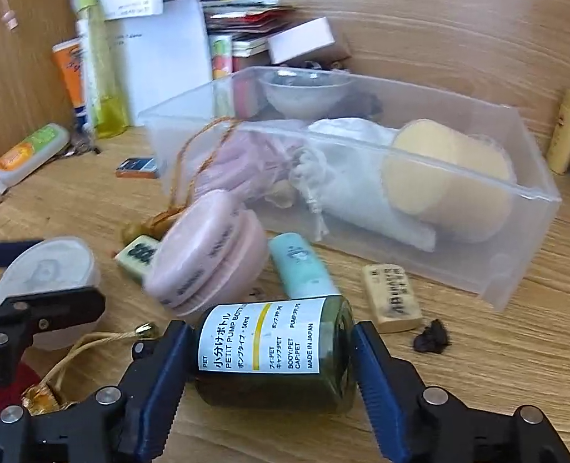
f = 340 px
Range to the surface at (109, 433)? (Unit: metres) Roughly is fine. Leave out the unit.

0.06

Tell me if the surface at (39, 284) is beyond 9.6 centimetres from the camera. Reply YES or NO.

YES.

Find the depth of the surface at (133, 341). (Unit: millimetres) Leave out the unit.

157

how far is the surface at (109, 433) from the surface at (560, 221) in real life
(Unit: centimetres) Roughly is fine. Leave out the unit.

34

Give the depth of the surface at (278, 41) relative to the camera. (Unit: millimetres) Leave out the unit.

338

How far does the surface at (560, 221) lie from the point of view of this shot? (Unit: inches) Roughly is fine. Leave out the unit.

9

